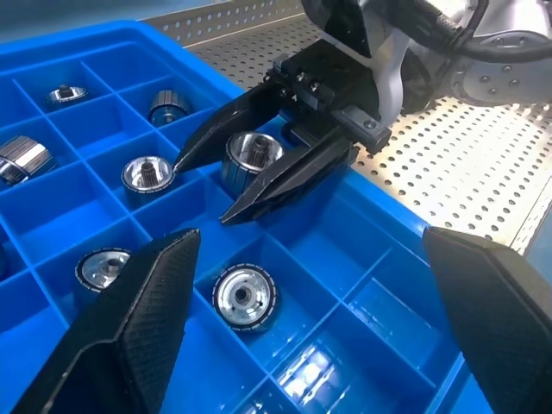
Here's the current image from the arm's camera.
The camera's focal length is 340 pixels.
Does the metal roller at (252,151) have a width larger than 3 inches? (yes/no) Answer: No
